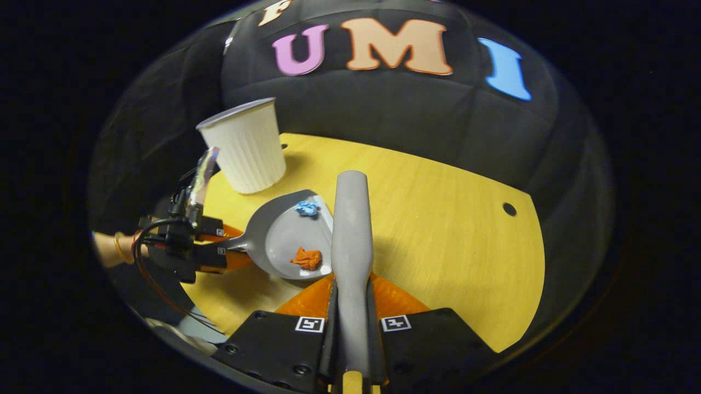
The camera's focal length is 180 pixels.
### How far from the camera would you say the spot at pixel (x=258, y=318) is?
2.5 inches

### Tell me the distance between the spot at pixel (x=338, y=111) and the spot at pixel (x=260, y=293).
30.9 inches

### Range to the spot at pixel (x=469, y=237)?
14.7 inches

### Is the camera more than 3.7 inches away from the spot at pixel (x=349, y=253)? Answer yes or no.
yes

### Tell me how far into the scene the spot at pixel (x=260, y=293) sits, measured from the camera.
10.6 inches

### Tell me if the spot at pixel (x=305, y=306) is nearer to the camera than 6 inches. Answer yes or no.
yes

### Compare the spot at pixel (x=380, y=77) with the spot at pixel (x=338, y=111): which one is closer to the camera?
the spot at pixel (x=380, y=77)

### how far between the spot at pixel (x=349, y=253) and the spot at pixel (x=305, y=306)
2.2 inches

